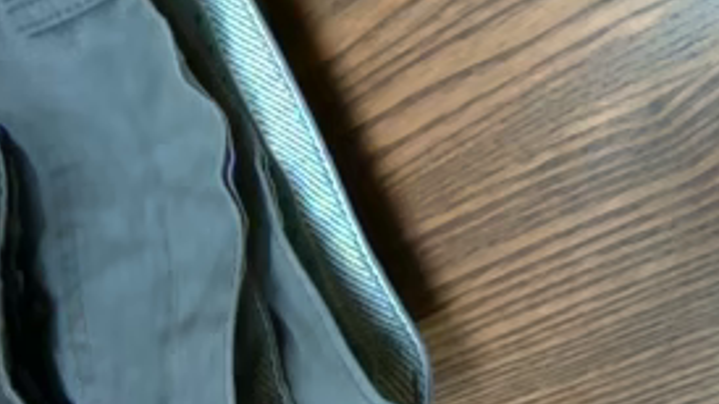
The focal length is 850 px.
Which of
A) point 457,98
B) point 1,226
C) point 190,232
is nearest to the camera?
point 457,98

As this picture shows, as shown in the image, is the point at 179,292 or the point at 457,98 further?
the point at 179,292

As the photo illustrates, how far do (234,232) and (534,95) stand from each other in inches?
3.74

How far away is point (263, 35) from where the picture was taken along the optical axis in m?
0.245

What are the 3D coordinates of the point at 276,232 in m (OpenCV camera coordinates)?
(-0.022, 0.009, 0.252)

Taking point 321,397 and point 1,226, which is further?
point 1,226

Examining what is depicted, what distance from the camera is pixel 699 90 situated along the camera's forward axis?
208 millimetres

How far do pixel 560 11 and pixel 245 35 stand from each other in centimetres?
8.9

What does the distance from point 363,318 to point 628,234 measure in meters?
0.081

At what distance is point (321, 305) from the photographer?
9.82 inches

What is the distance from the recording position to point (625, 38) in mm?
216

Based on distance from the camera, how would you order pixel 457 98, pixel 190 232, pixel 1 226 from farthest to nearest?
pixel 1 226, pixel 190 232, pixel 457 98

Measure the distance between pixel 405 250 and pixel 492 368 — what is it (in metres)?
0.046

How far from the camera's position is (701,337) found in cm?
22.2

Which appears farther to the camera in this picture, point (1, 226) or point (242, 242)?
point (1, 226)

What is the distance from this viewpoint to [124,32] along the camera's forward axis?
0.260 metres

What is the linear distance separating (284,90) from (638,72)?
0.323 ft

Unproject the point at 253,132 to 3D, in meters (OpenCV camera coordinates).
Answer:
(-0.029, -0.020, 0.254)

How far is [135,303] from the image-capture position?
292 mm

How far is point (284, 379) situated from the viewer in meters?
0.263

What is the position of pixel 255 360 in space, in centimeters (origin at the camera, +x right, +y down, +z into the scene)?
(-3.0, 4.7, 26.3)

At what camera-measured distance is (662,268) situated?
0.736 feet

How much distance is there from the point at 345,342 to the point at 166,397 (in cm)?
6.8
